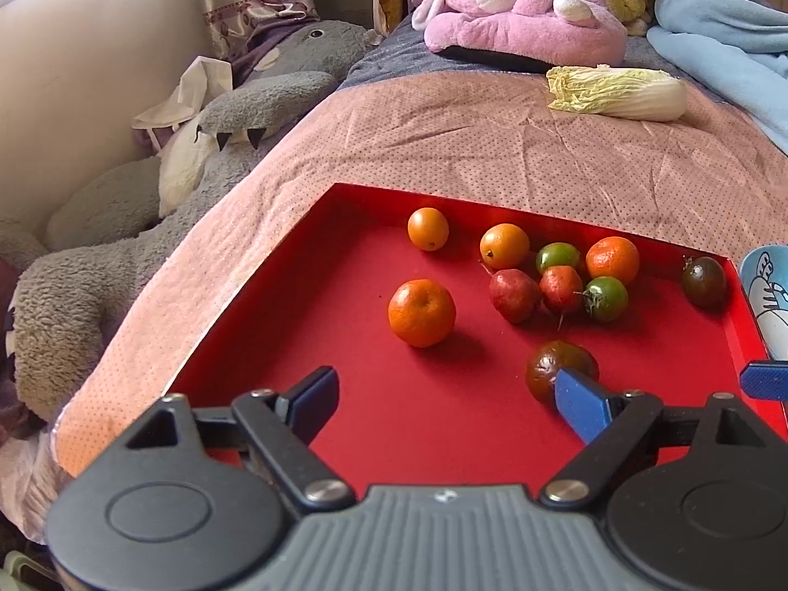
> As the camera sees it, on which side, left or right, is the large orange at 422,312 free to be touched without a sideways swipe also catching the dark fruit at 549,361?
Left
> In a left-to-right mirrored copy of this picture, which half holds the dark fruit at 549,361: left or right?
Left
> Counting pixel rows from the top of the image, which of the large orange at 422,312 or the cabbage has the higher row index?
The large orange
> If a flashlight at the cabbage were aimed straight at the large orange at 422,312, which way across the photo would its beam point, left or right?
Left
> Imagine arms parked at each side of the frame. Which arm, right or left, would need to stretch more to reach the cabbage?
Left
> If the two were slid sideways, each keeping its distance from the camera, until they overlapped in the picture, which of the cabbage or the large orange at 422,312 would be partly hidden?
The cabbage
